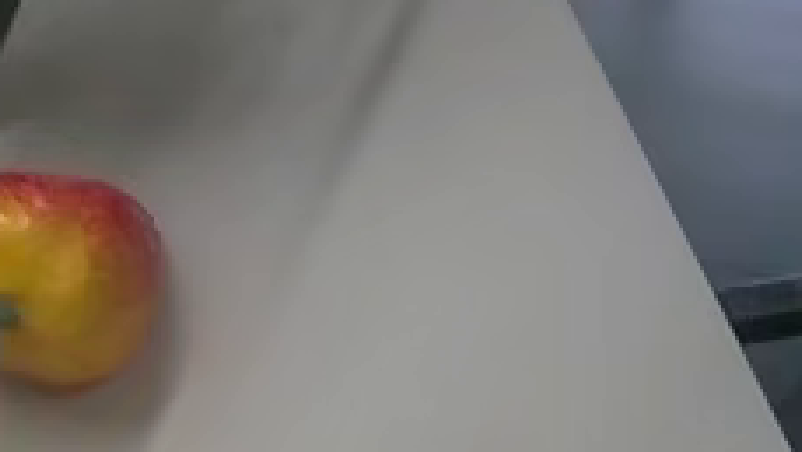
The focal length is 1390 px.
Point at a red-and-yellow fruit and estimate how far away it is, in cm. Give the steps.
Pixel: (61, 250)
Opposite edges: (25, 381), (54, 176)
Size in the image = √((54 − 25)² + (381 − 176)²) = 207 px
True size ≈ 4.8 cm
Distance = focal length × true size ÷ size in the image = 1390 × 4.8 ÷ 207 = 32.2 cm
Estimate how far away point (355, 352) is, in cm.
33.7
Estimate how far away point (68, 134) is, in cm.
39.5
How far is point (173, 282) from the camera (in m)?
0.355
